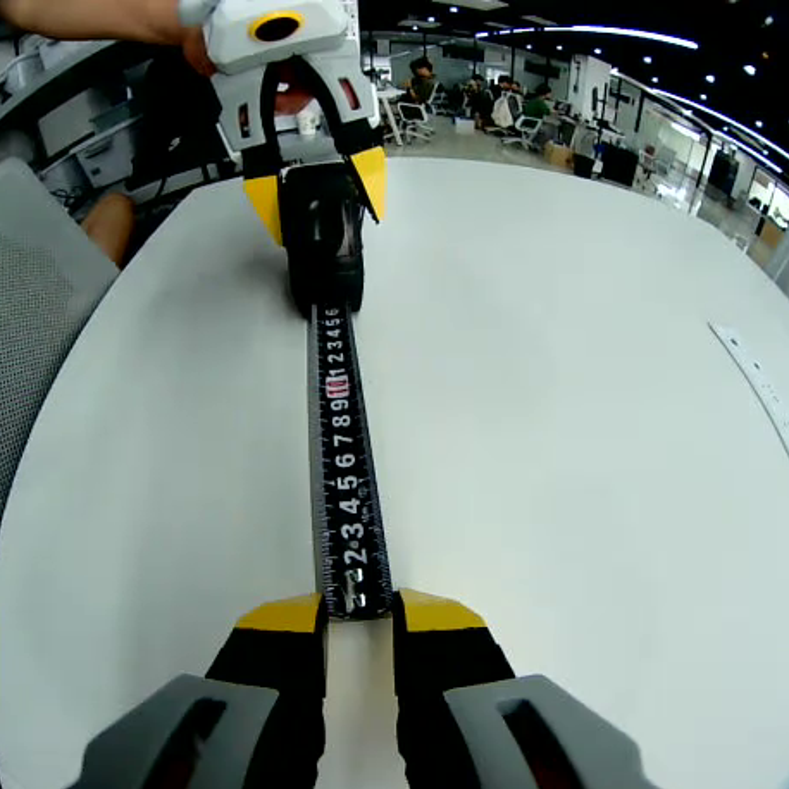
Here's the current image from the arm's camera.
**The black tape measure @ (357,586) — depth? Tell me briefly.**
It's about 0.113 metres away.

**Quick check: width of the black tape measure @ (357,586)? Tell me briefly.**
Maybe 0.023 metres.

